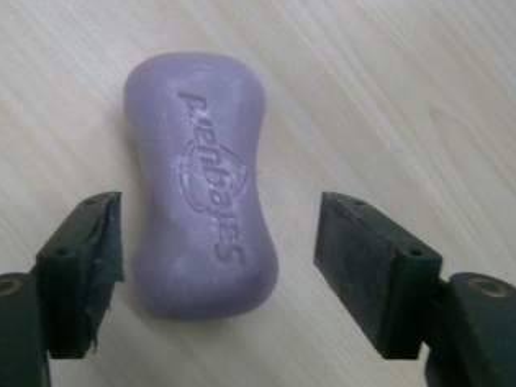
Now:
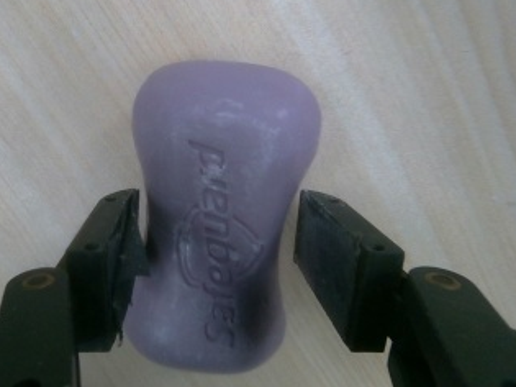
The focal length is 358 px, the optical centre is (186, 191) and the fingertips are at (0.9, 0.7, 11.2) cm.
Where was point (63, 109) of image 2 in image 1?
[53, 115]
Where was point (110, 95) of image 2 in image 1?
[95, 102]
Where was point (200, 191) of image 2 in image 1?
[192, 130]
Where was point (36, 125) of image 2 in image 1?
[29, 131]
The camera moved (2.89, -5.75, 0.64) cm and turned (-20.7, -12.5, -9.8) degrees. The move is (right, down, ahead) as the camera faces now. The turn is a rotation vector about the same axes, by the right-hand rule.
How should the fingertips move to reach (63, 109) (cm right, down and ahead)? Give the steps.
Same point in image 1: (53, 115)
Lens distortion: small
Corrected for the turn = (53, 115) rotated by (20.7, 12.5, 9.8) degrees = (150, -48)
Disparity in y = -48 − 109 = -157 px
Pixels from centre = -48 − 191 = -239 px
Depth = (focal length × move down − pixels from centre × move ahead) ÷ disparity = (358 × (-5.75) − (-239) × 0.64) ÷ (-157) = (-2058.5 − (-152.96)) ÷ (-157) = -1905.54 ÷ (-157) = 12.1 cm
Right of the camera = (x − centre x) × depth ÷ focal length = (63 − 186) × 12.1 ÷ 358 = -4.2 cm
Down from the camera = (y − centre y) × depth ÷ focal length = (109 − 191) × 12.1 ÷ 358 = -2.8 cm
Offset = (right, down, depth) − fingertips = (-4.2, -2.8, 12.1) − (0.9, 0.7, 11.2) = (-5.1, -3.5, 0.9) cm
Is that point where the fingertips would close? no
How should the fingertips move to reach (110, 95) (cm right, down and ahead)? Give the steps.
Same point in image 1: (95, 102)
Lens distortion: small
Corrected for the turn = (95, 102) rotated by (20.7, 12.5, 9.8) degrees = (198, -62)
Disparity in y = -62 − 95 = -157 px
Pixels from centre = -62 − 191 = -253 px
Depth = (focal length × move down − pixels from centre × move ahead) ÷ disparity = (358 × (-5.75) − (-253) × 0.64) ÷ (-157) = (-2058.5 − (-161.92)) ÷ (-157) = -1896.58 ÷ (-157) = 12.1 cm
Right of the camera = (x − centre x) × depth ÷ focal length = (110 − 186) × 12.1 ÷ 358 = -2.6 cm
Down from the camera = (y − centre y) × depth ÷ focal length = (95 − 191) × 12.1 ÷ 358 = -3.2 cm
Offset = (right, down, depth) − fingertips = (-2.6, -3.2, 12.1) − (0.9, 0.7, 11.2) = (-3.5, -3.9, 0.9) cm
Is that point where the fingertips would close? no
